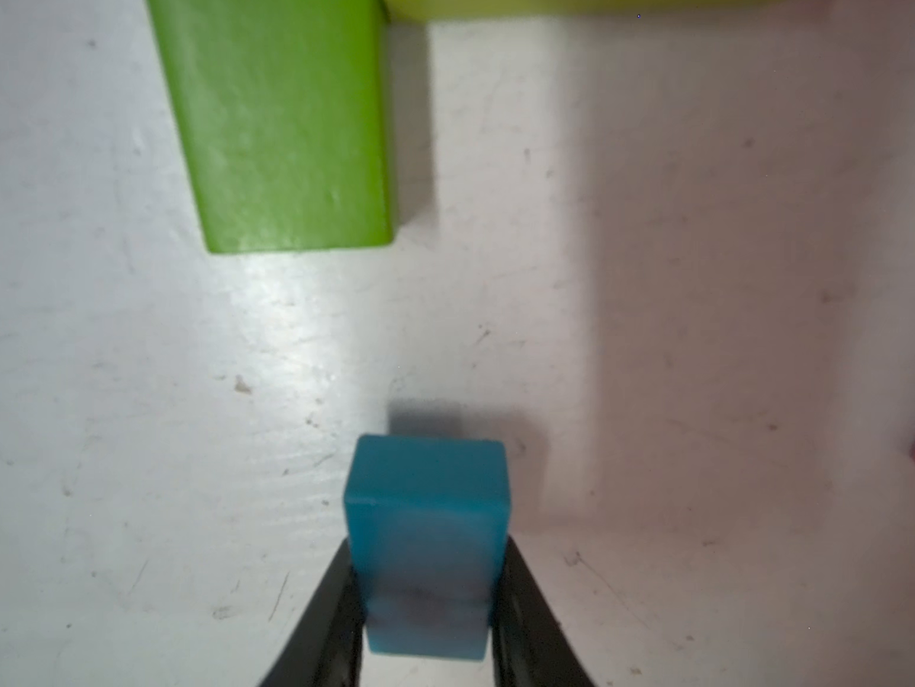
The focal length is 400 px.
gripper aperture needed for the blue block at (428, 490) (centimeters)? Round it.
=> 3 centimeters
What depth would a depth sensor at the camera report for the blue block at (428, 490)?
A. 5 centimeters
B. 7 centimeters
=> B.
